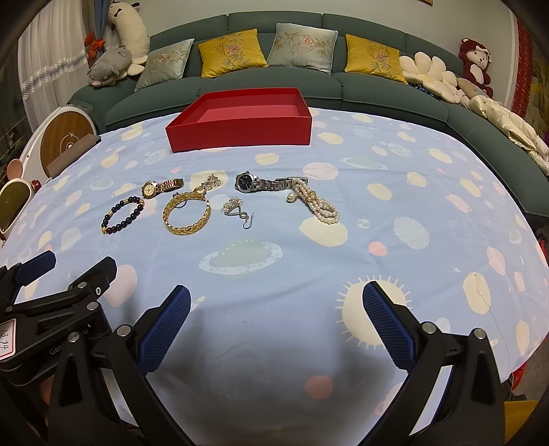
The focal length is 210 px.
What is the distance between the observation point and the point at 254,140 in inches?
12.57

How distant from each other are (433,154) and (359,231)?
31.2 centimetres

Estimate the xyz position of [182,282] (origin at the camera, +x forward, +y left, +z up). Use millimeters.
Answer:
(168, 81, -52)

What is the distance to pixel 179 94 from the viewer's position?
2.880ft

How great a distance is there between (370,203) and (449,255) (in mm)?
117

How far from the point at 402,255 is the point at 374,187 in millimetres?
107

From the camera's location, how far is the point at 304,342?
134 mm

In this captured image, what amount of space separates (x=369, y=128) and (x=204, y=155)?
0.34 meters

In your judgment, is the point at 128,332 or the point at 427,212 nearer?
the point at 128,332

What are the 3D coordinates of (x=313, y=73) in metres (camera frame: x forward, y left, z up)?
(0.915, -0.208, 0.800)

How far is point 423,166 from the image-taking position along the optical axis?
0.29m

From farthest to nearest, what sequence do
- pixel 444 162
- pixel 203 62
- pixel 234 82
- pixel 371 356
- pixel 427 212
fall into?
pixel 203 62
pixel 234 82
pixel 444 162
pixel 427 212
pixel 371 356

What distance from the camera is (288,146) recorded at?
323mm

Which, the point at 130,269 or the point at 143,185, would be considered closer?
the point at 130,269

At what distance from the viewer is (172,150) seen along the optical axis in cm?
32.7

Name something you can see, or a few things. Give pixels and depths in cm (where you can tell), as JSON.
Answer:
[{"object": "blue-faced silver watch", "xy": [264, 183], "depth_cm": 24.7}, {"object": "pearl bracelet", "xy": [317, 202]}]

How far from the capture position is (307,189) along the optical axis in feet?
0.74

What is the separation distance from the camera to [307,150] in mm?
315
